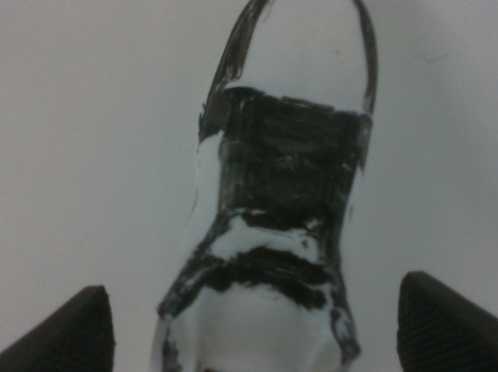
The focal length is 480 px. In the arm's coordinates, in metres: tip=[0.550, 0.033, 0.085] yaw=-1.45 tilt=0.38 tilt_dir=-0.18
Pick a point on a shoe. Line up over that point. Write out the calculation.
Shoe: pixel (277, 201)
Where the gripper would land: (261, 315)
Error right in the image ≈ 0.006 m
Error up in the image ≈ 0.027 m
Image right, in the arm's axes = (cos(yaw), sin(yaw)) = (cos(-1.45), sin(-1.45)) = (0.121, -0.993)
Image up, in the arm's axes = (-sin(yaw), cos(yaw)) = (0.993, 0.121)
Move = error right × image right + error up × image up = 0.006 × (0.121, -0.993) + 0.027 × (0.993, 0.121) = (0.028, -0.003) m
Target = tip + move = (0.550, 0.033) + (0.028, -0.003) = (0.578, 0.030) m
Length of the move = √(0.028² + (-0.003)²) = 0.028 m
Already lined up (within 0.02 m)? 0.028 ≥ 0.02, so no
